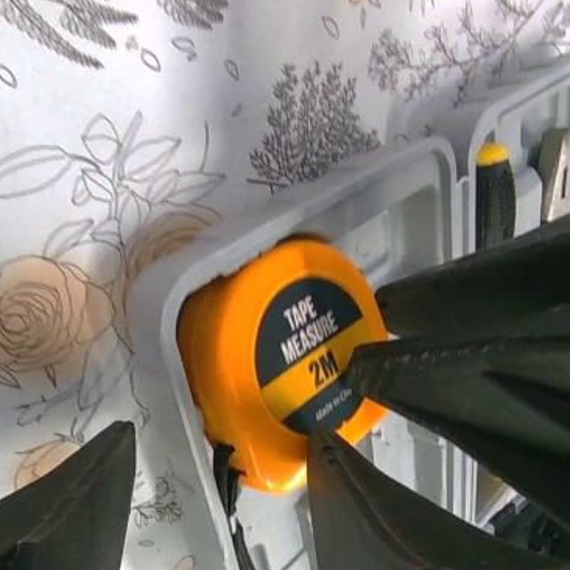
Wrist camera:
**How far is the fingertip position from the tool case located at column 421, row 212 (cm)?**
10.4

**The tape measure located at column 268, row 335: still ahead of the fingertips after they advance 2.5 cm in the direction they face?**
Nope.

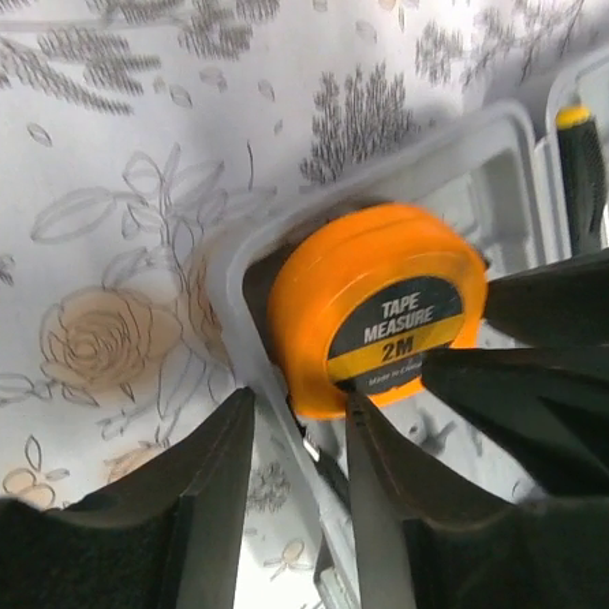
**How far is the fingertip position from the tape measure located at column 384, row 286 (cm)?**
4.4

**The tool case located at column 485, row 171: still ahead of the fingertips after they advance 9.4 cm in the direction they face?**
Nope.

